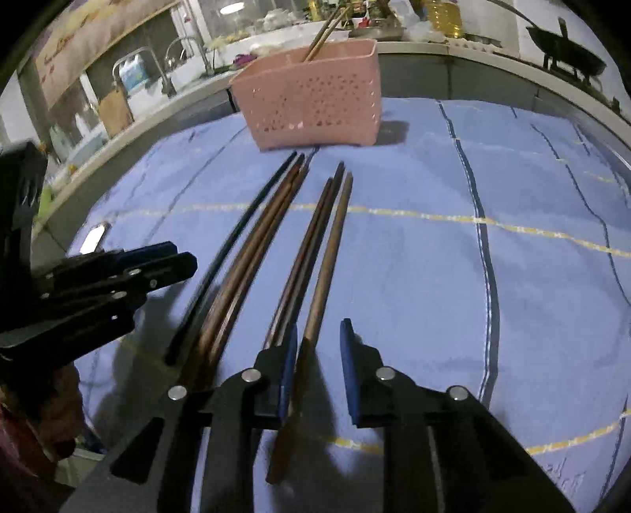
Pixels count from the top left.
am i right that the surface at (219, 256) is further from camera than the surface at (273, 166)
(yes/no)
No
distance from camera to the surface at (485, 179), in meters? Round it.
About 0.17 meters
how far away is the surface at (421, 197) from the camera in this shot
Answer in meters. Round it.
About 0.18 meters
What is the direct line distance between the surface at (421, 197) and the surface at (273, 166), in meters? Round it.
About 0.16 meters
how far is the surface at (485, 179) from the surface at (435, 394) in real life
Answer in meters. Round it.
About 0.20 meters
